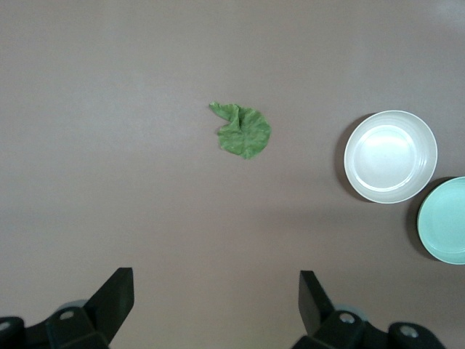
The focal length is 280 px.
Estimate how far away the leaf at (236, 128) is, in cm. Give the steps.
Physical size: about 9.9 cm
Opposite edges: (229, 151), (243, 107)
Size in the image = sqrt((243 - 229)^2 + (151 - 107)^2) = 46 px
Distance = focal length * physical size / size in the image = 280 * 9.9 / 46 = 60.3 cm
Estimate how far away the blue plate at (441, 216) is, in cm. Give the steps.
Physical size: about 17.2 cm
Opposite edges: (441, 185), (441, 260)
Size in the image = 260 - 185 = 75 px
Distance = focal length * physical size / size in the image = 280 * 17.2 / 75 = 64.2 cm
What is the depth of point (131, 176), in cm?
62.5
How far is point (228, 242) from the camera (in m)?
0.642
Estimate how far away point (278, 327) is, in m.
0.666
